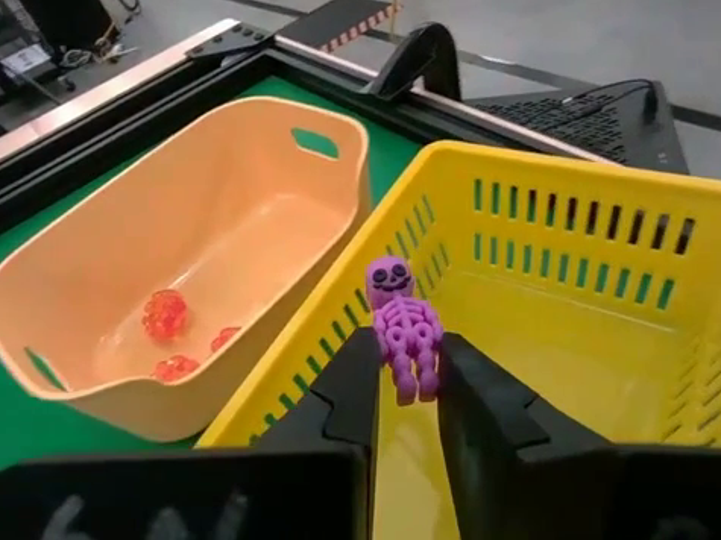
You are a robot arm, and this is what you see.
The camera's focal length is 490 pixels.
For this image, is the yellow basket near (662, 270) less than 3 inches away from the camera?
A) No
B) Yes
A

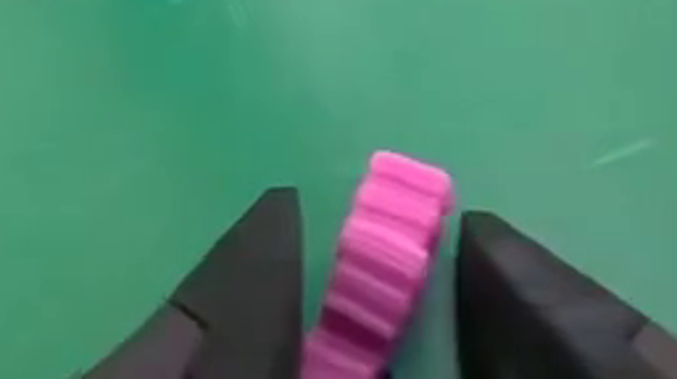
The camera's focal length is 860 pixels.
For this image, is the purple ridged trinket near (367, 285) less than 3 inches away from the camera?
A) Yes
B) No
B

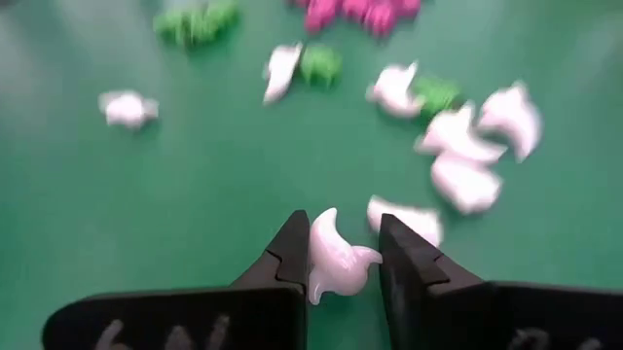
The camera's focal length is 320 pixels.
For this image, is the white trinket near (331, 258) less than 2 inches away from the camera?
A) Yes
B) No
B

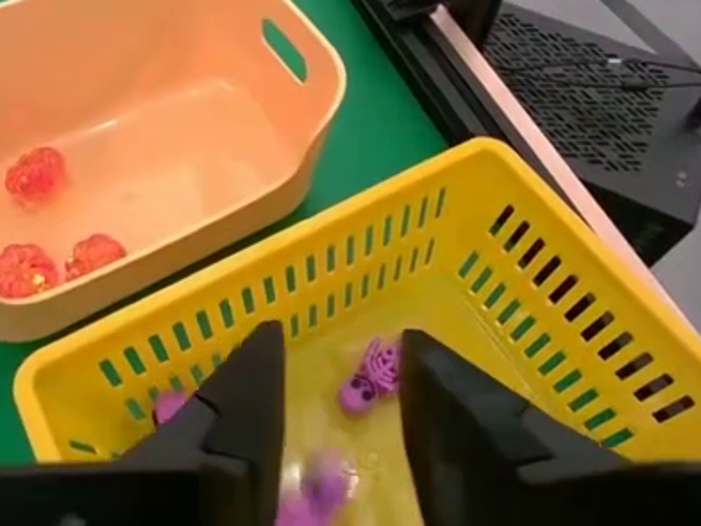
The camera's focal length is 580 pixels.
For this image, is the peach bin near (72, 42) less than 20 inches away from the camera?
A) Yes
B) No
A

